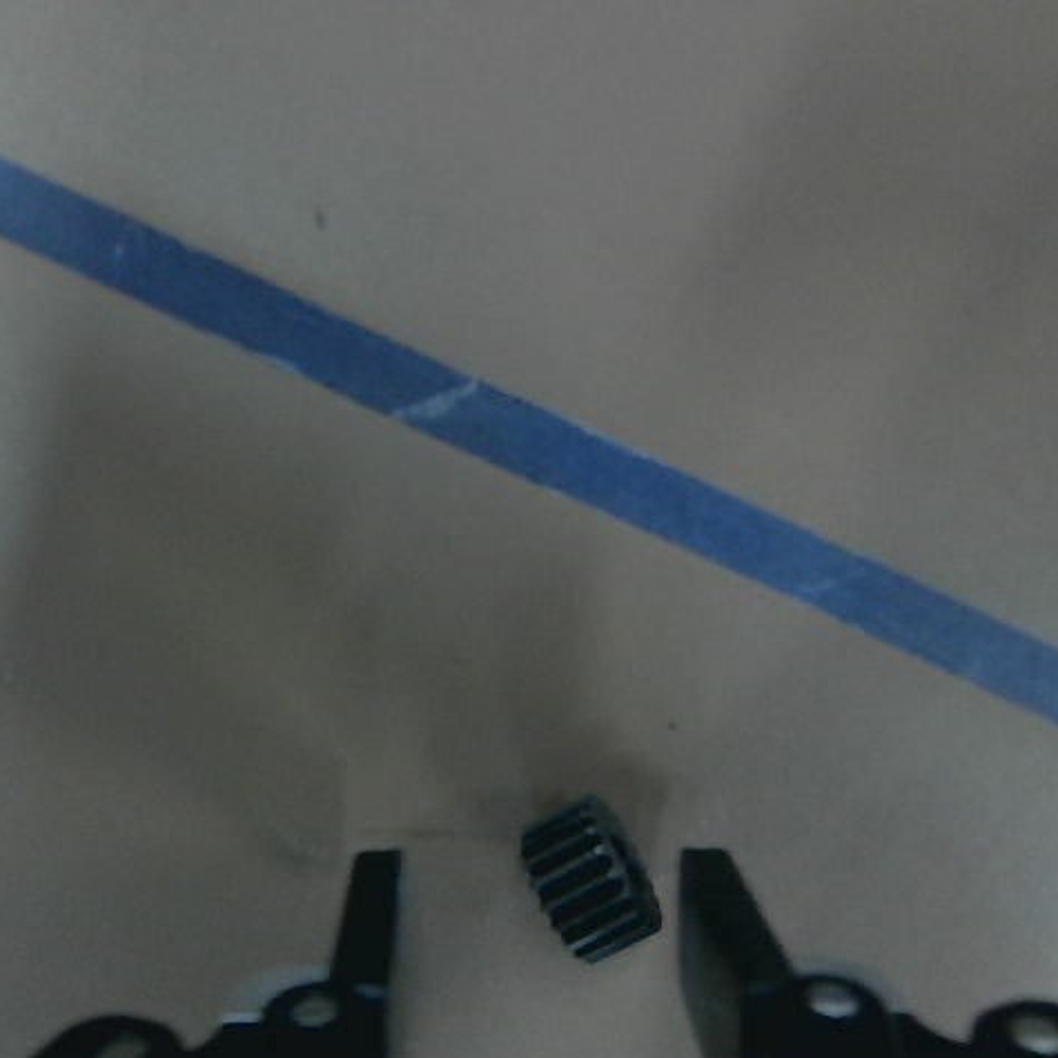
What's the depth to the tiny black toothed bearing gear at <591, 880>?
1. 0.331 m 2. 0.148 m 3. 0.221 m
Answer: 2.
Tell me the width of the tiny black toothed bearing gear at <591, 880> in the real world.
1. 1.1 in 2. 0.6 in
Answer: 2.
